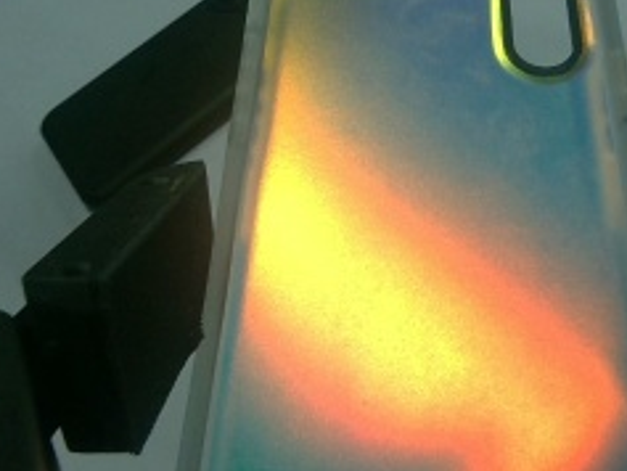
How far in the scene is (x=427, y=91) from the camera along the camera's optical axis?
92 mm

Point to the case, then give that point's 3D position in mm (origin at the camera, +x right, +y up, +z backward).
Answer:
[424, 287], at (16, -7, -80)

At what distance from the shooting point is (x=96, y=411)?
71mm

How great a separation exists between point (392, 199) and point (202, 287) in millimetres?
31

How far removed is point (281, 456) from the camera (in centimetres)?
7.9

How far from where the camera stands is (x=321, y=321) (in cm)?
8.2

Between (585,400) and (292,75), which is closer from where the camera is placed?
(585,400)

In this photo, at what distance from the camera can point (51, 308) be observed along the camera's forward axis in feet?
0.219

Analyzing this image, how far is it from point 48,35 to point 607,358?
367mm

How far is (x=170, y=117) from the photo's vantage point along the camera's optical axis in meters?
0.257

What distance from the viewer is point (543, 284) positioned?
77mm

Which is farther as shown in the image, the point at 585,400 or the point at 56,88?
the point at 56,88

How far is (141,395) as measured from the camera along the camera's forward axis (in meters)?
0.074

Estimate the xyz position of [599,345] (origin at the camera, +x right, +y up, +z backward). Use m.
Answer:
(0.038, -0.015, -0.074)

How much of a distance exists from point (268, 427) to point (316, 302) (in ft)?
0.058

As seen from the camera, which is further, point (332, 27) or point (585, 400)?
point (332, 27)

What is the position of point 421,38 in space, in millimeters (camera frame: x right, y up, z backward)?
(19, 34, -96)

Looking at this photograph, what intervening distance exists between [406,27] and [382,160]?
0.027 meters
